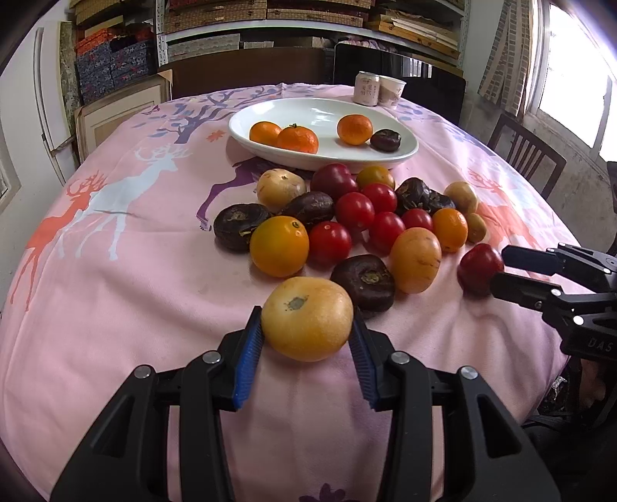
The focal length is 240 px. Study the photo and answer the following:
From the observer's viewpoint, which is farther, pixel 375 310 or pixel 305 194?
pixel 305 194

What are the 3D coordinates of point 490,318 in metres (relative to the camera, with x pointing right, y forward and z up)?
(0.136, 0.130, -0.047)

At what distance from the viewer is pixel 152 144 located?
0.983 ft

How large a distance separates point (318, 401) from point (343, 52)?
3771 millimetres

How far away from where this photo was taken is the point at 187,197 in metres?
0.209

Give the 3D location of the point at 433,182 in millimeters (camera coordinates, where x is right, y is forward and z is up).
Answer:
(165, 264, 92)

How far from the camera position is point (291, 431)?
0.290 feet

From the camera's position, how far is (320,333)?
9.4 centimetres

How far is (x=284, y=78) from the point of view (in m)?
1.014

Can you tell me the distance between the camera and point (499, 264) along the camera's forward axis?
5.16 inches

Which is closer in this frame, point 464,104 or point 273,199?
point 273,199

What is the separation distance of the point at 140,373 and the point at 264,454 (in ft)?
0.213

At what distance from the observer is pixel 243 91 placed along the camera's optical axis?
0.532 metres

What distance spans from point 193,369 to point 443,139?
508 mm

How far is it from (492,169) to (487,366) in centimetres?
40.5

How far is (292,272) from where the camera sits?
14.5 centimetres

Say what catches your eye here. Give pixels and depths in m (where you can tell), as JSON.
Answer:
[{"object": "yellow-orange fruit", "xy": [308, 318], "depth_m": 0.096}, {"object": "white plate", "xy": [270, 112], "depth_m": 0.332}, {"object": "paper cup", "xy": [391, 90], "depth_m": 0.473}, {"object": "chair", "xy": [524, 154]}, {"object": "can", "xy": [366, 88], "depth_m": 0.471}]

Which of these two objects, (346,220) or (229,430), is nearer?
(229,430)
